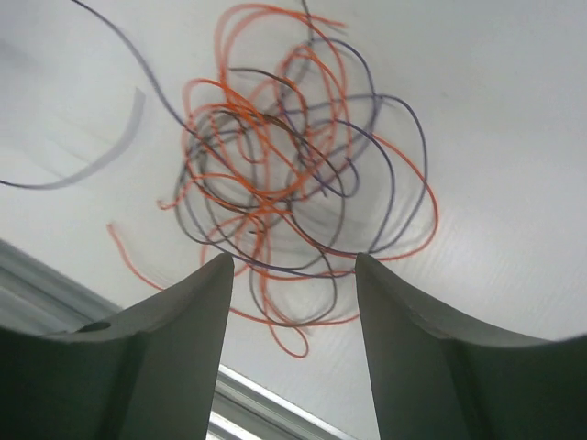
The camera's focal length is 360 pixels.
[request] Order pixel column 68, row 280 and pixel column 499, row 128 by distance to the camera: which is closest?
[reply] Pixel column 499, row 128.
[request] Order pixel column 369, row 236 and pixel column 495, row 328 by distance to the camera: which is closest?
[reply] Pixel column 495, row 328.
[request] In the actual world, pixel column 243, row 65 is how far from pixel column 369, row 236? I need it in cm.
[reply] ~15.9 centimetres.
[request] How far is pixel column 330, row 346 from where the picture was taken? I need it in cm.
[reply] ~27.7 centimetres.
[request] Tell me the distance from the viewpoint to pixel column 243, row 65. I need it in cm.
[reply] ~26.9 centimetres.
